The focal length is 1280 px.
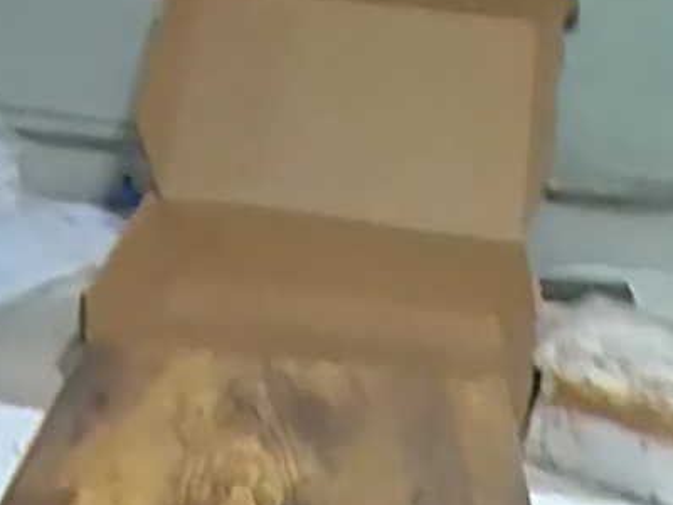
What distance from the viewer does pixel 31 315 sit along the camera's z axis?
117.3cm

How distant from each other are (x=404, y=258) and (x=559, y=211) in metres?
0.266

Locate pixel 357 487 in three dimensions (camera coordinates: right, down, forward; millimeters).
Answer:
(11, 128, 688)

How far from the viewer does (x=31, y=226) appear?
1.371 meters

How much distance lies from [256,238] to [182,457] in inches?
18.94

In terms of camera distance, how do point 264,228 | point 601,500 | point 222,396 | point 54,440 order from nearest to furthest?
1. point 54,440
2. point 222,396
3. point 601,500
4. point 264,228

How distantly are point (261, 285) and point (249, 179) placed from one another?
0.292m

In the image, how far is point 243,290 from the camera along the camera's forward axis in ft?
3.771

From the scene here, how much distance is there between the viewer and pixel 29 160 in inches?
58.37

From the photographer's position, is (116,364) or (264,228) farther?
(264,228)

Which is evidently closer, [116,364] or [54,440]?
[54,440]

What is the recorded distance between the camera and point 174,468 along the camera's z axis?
679 mm

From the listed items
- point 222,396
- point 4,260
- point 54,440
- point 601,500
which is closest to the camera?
point 54,440

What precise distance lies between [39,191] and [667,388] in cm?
87.4

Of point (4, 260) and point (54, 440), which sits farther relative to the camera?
point (4, 260)

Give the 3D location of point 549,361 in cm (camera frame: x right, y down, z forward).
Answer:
(16.1, 8.2, 95.6)

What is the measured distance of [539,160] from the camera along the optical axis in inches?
50.39

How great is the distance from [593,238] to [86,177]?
1.977 feet

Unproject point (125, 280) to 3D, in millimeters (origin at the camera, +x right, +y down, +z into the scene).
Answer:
(-180, 24, 1091)

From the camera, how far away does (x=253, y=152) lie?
55.56 inches

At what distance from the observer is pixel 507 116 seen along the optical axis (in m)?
1.394

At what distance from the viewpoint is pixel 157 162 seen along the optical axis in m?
1.410

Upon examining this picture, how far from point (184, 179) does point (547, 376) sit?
1.944ft
